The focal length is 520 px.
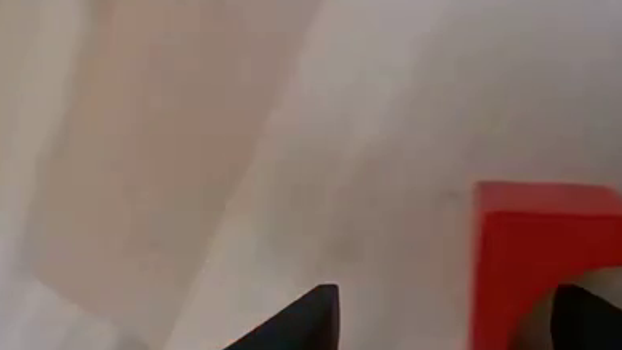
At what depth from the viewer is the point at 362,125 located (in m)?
0.12

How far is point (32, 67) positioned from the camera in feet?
0.46

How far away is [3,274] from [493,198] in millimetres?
135

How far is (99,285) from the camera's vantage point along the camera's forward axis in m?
0.15

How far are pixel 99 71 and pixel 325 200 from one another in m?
0.06

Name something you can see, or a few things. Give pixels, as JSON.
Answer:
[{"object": "red arch", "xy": [547, 331]}]

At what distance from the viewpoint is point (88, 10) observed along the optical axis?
13.5 centimetres

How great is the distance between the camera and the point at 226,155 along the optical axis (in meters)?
0.13

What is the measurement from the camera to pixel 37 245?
0.15 m

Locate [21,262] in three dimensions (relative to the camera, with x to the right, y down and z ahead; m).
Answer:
(-0.078, 0.025, 0.152)

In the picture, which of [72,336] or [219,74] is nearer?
[219,74]

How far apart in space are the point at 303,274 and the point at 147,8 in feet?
0.24

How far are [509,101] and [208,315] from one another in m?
0.09

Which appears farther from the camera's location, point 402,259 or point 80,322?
point 80,322

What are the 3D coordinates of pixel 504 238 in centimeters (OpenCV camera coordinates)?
(3.3, 1.1, 8.4)

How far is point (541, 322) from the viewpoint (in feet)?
0.37

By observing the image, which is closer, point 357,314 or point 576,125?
point 576,125

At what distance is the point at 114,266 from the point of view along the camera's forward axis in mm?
144
